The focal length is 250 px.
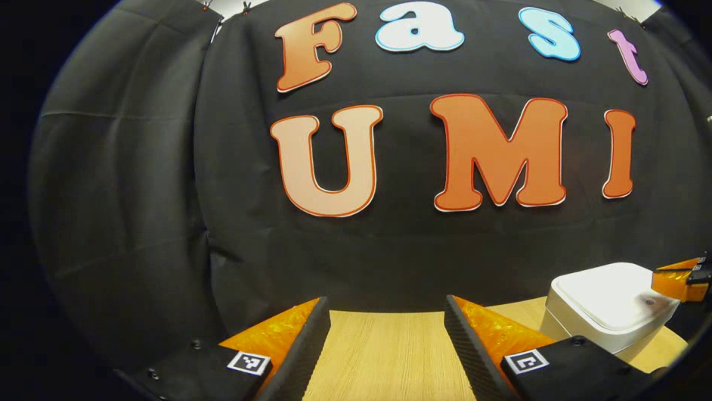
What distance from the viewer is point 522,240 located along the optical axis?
48.1 cm

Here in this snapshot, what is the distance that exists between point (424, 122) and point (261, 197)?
467 millimetres

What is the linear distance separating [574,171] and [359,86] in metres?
0.560

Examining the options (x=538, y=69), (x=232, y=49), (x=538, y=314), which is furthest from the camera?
(x=232, y=49)

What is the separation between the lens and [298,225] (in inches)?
24.34

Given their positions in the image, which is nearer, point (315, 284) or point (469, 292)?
point (469, 292)

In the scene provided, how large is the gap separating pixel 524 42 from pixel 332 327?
1012 mm

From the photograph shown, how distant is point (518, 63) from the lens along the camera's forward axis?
38.9 cm

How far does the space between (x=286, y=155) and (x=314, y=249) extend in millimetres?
282

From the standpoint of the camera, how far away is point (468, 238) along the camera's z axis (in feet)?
1.678

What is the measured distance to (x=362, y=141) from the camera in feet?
1.698

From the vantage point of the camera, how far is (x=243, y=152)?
60.6 cm

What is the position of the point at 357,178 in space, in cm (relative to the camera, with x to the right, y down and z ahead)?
(0.4, -5.5, 53.9)

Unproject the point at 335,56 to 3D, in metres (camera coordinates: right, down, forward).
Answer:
(-0.063, -0.401, 0.500)

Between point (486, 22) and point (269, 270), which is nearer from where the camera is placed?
point (486, 22)

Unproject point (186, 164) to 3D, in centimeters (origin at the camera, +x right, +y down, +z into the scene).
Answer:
(-49.5, -11.2, 56.8)

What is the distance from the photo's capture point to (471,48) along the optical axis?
16.18 inches

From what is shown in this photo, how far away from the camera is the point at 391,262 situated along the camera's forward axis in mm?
572

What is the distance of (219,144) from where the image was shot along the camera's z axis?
0.590 m

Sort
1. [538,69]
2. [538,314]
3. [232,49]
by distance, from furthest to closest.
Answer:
[232,49], [538,314], [538,69]

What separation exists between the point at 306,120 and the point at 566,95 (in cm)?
64.2

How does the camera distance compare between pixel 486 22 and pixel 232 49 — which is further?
pixel 232 49

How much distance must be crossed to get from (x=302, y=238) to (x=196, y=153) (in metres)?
0.423
